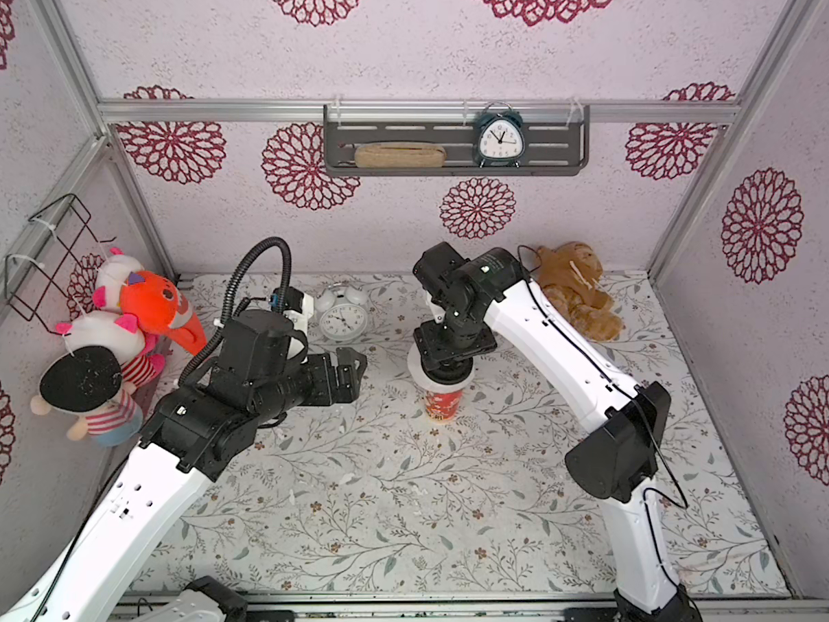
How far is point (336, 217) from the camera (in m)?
1.161
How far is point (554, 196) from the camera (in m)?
1.127
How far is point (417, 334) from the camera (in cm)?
78.8
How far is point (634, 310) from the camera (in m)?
1.175
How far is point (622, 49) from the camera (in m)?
0.884
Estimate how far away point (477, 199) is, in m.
1.136
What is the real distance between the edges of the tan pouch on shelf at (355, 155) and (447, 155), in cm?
16.3
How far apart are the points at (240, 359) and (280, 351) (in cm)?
4.1
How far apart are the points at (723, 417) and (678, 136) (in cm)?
57.2
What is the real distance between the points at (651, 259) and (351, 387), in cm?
96.4
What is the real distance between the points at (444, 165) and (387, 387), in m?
0.446
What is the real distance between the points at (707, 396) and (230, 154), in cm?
111.3
